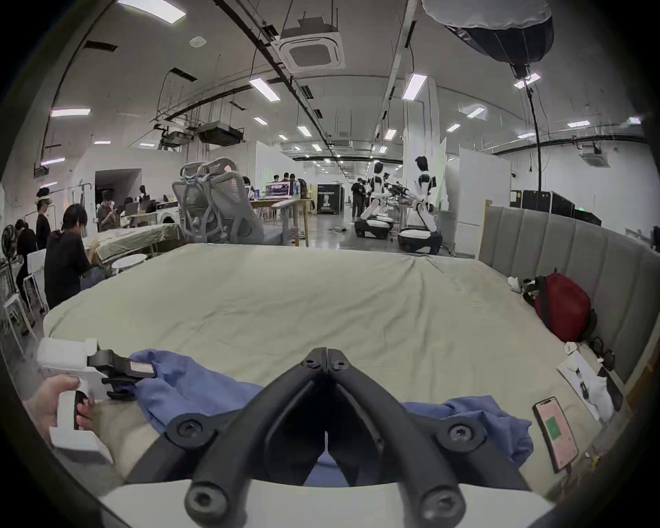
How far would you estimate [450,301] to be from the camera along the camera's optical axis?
0.541 metres

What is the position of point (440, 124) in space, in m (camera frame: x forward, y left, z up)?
(4.932, -3.830, 4.840)

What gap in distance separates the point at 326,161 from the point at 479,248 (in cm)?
733.3

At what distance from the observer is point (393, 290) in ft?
2.047

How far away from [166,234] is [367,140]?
787.2 centimetres

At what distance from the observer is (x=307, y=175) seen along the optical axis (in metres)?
7.384

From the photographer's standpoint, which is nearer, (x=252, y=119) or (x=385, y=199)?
(x=385, y=199)

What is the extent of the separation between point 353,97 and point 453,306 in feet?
24.284

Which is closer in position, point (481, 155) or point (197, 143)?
point (481, 155)

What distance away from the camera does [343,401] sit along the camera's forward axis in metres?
0.072

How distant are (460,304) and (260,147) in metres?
7.627

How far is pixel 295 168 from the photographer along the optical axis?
24.413ft

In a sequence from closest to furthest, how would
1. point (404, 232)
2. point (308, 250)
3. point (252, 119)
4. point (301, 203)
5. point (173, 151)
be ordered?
point (308, 250) → point (301, 203) → point (404, 232) → point (173, 151) → point (252, 119)

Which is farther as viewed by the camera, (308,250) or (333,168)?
(333,168)

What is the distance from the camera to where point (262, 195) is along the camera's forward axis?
2.182m

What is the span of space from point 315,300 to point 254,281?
0.252 meters

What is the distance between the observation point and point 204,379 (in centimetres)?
24.4

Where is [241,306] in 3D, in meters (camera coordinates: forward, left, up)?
(0.494, 0.244, -0.117)

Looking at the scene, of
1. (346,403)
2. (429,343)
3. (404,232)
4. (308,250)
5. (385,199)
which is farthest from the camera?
(385,199)

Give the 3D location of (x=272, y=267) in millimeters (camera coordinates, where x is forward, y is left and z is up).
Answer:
(792, 238, -14)

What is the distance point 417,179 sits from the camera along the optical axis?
2.667 metres

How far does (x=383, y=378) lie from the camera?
0.961ft

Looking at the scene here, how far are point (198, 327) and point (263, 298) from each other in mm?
207
